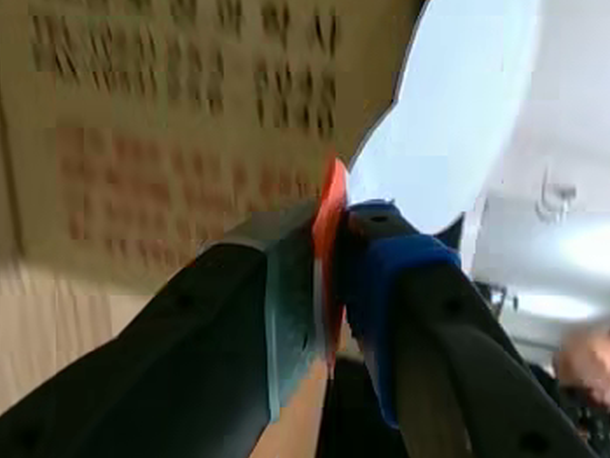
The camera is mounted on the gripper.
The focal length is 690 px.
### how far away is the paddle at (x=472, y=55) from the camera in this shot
5.9 inches

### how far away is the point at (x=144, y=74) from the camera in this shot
6.3 inches

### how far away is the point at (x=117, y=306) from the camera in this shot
10.6 inches

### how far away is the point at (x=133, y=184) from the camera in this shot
6.9 inches

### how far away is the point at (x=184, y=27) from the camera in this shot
5.9 inches

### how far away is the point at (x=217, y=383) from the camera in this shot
3.5 inches

